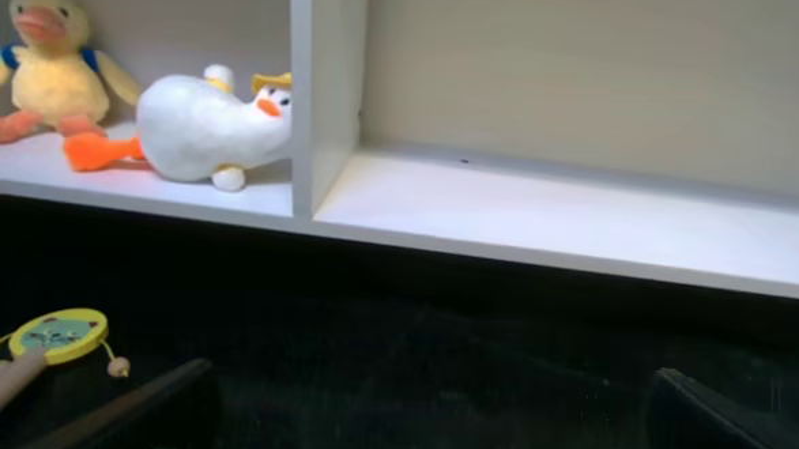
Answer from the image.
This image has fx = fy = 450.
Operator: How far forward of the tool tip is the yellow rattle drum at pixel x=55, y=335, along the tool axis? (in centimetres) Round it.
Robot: Around 15 centimetres.
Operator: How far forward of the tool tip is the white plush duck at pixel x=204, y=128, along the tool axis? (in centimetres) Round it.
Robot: Around 23 centimetres.
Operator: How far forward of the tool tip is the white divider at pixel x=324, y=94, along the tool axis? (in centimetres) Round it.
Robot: Around 24 centimetres.
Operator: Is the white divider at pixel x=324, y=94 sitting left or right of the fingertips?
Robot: Left.
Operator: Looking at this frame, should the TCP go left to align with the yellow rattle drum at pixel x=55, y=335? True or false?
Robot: True.
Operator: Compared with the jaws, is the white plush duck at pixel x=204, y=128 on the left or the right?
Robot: Left.
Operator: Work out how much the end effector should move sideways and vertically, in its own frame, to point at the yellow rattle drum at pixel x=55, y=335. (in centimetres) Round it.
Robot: Left 25 centimetres, down 12 centimetres.
